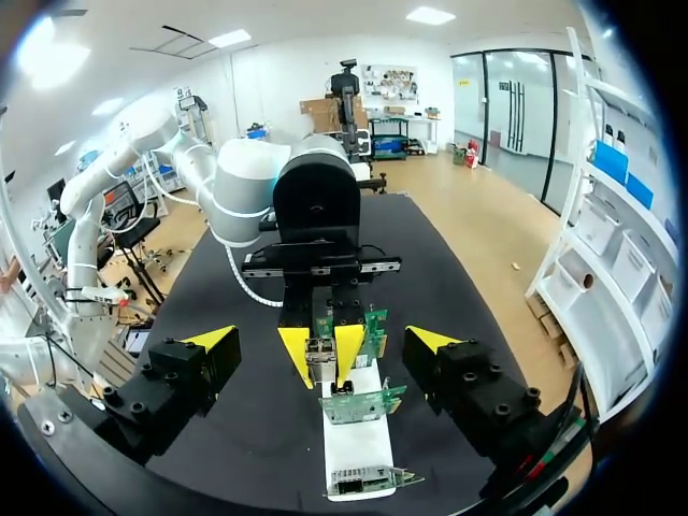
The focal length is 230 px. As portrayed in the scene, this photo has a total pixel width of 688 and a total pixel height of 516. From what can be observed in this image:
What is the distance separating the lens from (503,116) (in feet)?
8.122

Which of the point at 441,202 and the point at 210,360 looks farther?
the point at 441,202

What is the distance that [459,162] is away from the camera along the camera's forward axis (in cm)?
319.9

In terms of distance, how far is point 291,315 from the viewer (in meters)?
0.152

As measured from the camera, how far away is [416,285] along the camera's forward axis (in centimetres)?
40.2

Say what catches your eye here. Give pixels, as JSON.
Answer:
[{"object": "module", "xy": [319, 349]}]

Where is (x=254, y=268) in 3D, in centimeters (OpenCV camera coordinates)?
(-6.3, 1.4, 18.2)

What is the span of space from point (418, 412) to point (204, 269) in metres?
0.542

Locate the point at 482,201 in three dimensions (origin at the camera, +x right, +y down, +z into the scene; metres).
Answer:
(1.743, -0.568, 2.147)

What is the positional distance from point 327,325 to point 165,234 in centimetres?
308.6

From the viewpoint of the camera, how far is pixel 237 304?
0.412 metres

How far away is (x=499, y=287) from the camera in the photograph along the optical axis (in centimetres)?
121.3

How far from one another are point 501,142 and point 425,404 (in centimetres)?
442.7

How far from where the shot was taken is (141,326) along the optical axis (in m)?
0.839

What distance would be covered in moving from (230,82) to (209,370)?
410.1cm

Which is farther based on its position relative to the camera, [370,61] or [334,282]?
[370,61]

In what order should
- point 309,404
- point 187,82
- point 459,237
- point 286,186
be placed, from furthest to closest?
point 187,82, point 459,237, point 309,404, point 286,186

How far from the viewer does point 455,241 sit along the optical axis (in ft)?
5.440
